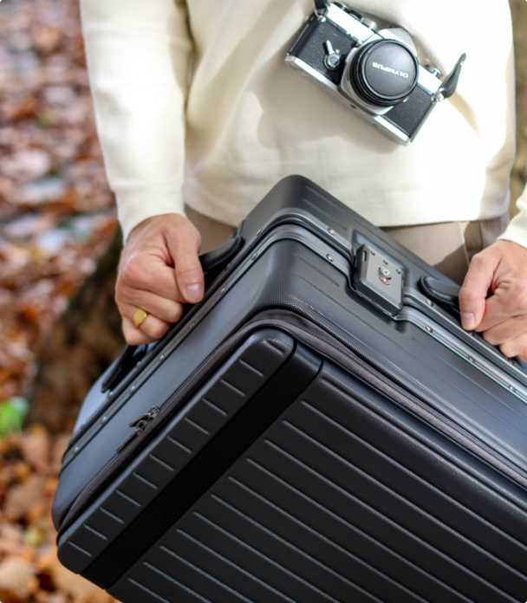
how wide would u say the camera lens is
5.6 centimeters
What depth does the camera see the camera lens at?
Approximately 66.7 centimeters.
